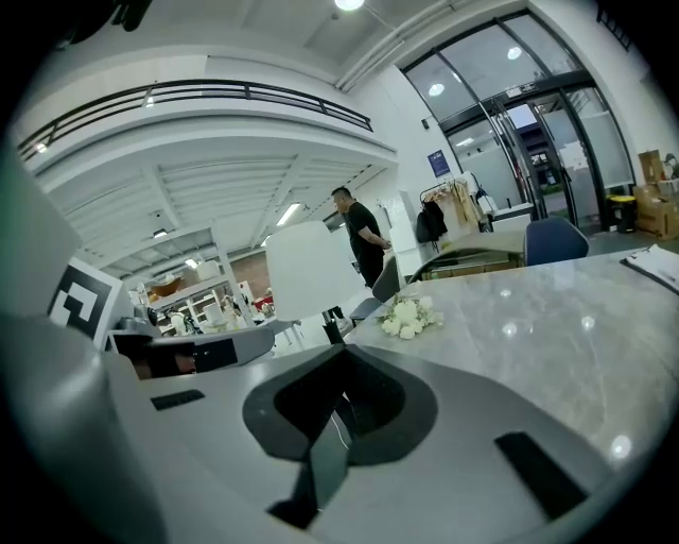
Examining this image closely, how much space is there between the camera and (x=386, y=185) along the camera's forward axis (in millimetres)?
3241

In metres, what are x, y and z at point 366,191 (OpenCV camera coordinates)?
(0.513, -1.818, 3.635)

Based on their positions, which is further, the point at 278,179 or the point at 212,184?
the point at 278,179

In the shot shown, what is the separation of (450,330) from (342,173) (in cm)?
370.4

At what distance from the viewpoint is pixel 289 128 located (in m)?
1.422

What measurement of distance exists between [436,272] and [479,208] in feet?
4.281

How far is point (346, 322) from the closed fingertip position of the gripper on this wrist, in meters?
2.776

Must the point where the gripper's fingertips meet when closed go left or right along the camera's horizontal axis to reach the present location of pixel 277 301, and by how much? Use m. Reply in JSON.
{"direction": "left", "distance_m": 0.129}

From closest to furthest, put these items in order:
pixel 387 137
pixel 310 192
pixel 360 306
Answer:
1. pixel 360 306
2. pixel 387 137
3. pixel 310 192

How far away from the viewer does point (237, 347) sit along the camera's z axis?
100 millimetres

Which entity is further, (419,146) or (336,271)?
(419,146)

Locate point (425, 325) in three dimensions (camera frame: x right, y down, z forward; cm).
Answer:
(23.1, 16.7, 41.6)

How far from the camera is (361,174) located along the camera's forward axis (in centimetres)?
351.8

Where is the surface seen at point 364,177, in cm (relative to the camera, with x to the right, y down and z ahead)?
(45.4, -211.2, 349.6)

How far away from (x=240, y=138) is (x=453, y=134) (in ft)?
11.222

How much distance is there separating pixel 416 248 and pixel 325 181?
2425 mm

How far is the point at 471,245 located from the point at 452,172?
5.408 ft

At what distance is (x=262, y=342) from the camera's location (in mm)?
122

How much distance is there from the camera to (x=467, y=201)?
2.072 meters

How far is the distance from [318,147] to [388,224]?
6.601 ft

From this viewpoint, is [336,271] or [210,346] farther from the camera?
[336,271]

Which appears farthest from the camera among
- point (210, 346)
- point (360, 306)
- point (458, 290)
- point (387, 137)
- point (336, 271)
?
point (387, 137)

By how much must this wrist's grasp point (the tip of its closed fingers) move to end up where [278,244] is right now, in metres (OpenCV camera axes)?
(-0.121, -0.096, 0.187)

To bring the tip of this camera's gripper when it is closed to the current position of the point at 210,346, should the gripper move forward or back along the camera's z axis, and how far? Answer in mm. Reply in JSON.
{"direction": "back", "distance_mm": 21}

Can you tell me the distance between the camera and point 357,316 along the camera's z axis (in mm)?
1391

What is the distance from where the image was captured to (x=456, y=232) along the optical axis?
2.511 m

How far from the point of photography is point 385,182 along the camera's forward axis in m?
3.233
